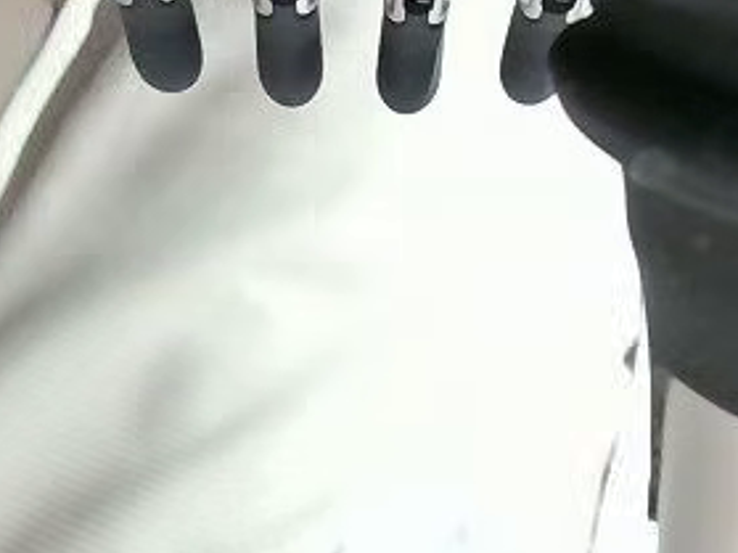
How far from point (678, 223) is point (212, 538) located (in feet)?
1.008

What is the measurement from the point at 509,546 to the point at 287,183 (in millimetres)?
242

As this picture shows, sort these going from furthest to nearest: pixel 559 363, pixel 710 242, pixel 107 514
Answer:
pixel 559 363, pixel 107 514, pixel 710 242

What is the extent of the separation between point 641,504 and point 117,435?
468 mm

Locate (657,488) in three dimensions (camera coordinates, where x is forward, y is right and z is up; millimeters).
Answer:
(84, 28, -21)

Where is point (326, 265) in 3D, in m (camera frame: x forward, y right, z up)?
(0.374, -0.019, 0.005)

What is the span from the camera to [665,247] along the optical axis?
68 mm

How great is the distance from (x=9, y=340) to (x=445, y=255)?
0.204 m

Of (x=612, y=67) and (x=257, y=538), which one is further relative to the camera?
(x=257, y=538)

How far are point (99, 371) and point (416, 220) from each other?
160 mm

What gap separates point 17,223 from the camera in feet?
1.288

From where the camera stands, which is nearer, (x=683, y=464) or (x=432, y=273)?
(x=683, y=464)

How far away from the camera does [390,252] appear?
0.389 metres

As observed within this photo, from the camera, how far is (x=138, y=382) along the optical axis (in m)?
0.348

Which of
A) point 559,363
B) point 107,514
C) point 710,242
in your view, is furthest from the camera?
point 559,363

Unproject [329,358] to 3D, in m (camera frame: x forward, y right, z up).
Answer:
(0.370, -0.017, -0.037)

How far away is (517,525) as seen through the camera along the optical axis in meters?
0.477

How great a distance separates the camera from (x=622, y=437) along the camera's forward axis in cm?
62.9

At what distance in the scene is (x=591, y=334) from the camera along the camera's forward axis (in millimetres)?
546

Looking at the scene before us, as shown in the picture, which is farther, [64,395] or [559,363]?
[559,363]

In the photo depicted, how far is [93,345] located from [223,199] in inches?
3.38

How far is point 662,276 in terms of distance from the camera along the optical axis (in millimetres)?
70

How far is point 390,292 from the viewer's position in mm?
388
